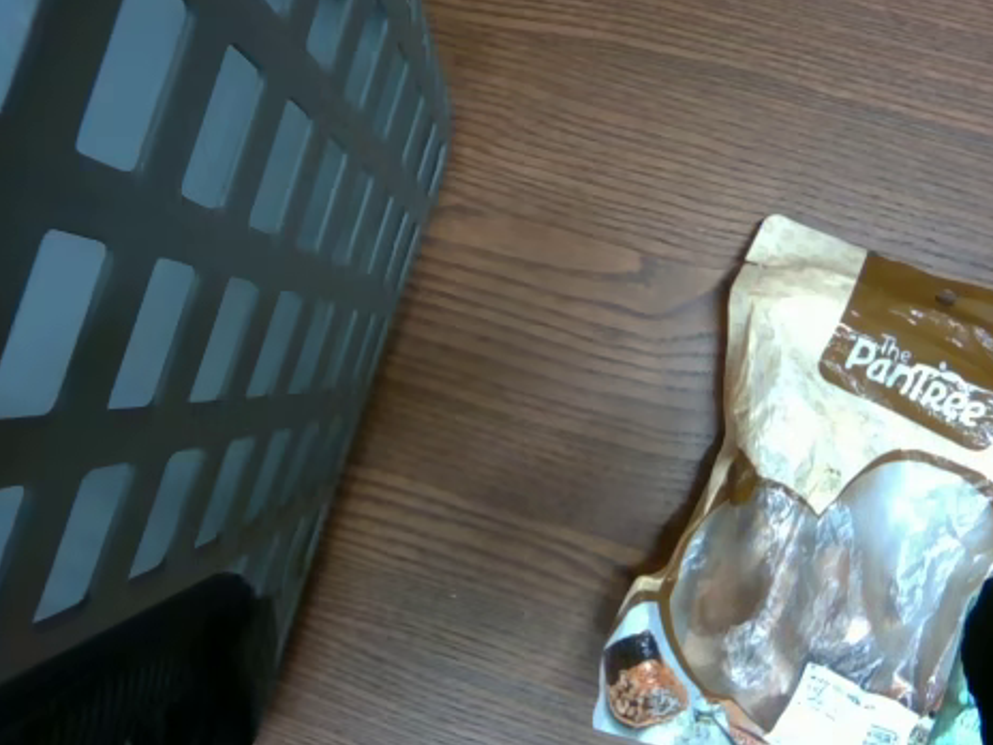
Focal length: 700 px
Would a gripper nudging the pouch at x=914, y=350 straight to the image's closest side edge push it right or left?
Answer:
Right.
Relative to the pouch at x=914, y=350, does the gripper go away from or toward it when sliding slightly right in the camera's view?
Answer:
Toward.
